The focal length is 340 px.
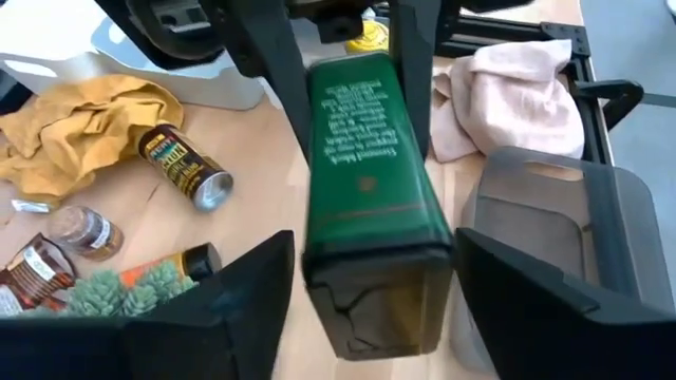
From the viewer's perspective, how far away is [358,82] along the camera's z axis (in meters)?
0.11

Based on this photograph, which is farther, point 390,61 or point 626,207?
point 626,207

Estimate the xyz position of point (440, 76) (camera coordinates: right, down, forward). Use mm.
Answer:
(141, -153, 461)

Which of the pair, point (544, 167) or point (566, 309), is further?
point (544, 167)

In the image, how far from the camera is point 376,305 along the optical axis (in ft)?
0.27

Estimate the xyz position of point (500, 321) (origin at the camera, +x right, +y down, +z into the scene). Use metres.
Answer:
(0.039, 0.031, 0.081)

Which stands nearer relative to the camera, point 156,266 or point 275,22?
point 275,22

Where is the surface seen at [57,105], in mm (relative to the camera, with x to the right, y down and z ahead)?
(-311, -96, 383)

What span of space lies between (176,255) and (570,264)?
384 millimetres

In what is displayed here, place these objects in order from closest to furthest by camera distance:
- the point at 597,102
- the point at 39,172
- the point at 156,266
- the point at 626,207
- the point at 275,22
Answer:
the point at 275,22 < the point at 156,266 < the point at 626,207 < the point at 39,172 < the point at 597,102

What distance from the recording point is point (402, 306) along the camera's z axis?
8.1cm

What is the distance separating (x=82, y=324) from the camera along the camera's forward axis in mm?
36

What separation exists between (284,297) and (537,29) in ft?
1.91

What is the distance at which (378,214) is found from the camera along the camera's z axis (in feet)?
0.24

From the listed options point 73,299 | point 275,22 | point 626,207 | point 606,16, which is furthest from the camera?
point 606,16

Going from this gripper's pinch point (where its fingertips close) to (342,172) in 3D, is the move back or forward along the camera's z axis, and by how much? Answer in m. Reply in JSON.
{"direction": "back", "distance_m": 0.024}

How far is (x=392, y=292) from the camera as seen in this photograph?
0.08 m

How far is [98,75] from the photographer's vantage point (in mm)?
415

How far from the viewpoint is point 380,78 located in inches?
4.37

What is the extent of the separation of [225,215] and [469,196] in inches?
10.36

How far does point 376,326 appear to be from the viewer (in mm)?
88

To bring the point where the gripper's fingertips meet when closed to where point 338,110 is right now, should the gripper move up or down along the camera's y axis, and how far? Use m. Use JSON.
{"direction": "up", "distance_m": 0.042}

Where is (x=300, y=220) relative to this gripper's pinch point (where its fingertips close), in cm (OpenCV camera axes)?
(-4.8, 1.3, 26.5)

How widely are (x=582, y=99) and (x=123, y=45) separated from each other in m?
0.57

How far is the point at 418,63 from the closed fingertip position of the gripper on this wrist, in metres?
0.06

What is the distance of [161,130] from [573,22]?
24.14 inches
